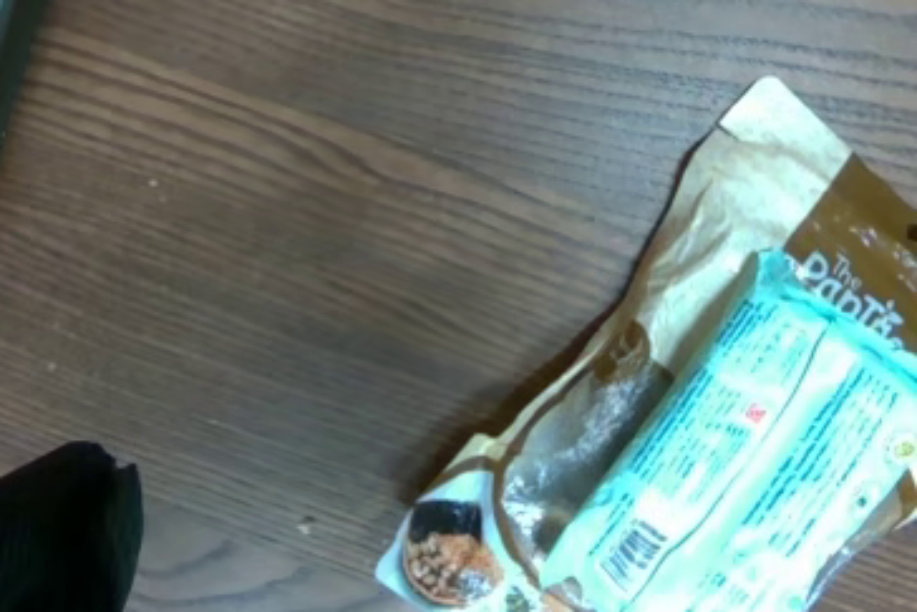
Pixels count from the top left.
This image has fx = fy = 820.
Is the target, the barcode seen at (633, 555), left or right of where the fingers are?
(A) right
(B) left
(A) right
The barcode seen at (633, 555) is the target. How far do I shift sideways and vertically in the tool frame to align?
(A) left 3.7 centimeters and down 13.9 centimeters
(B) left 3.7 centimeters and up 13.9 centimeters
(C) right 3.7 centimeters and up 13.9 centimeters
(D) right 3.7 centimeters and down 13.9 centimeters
(D) right 3.7 centimeters and down 13.9 centimeters
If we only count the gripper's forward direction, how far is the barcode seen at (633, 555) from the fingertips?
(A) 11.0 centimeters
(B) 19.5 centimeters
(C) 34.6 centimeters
(A) 11.0 centimeters
